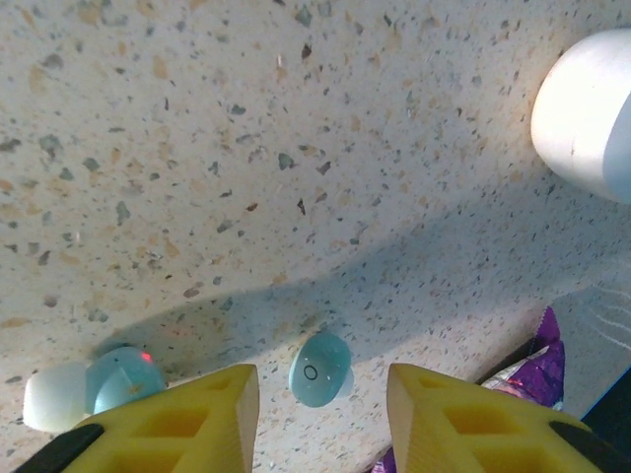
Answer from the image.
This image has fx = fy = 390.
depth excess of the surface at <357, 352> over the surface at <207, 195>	0.053 metres
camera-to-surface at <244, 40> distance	0.065 metres
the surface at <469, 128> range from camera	0.103 metres
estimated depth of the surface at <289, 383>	0.115 metres
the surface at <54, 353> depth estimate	0.074 metres
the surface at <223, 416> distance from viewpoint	0.067 metres
